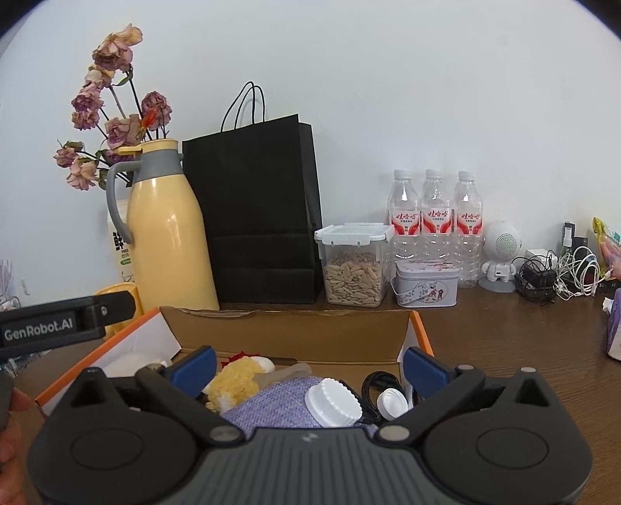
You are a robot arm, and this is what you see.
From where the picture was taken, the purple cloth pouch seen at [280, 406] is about 0.172 m away.
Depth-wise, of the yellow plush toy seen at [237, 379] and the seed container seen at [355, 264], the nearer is the yellow plush toy.
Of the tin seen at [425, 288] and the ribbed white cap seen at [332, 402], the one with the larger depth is the tin.
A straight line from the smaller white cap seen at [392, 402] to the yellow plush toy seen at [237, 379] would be 0.131 m long.
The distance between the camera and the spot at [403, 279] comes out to 0.451 m.
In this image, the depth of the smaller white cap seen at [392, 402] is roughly 0.225 m.
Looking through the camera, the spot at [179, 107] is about 0.548 m away.
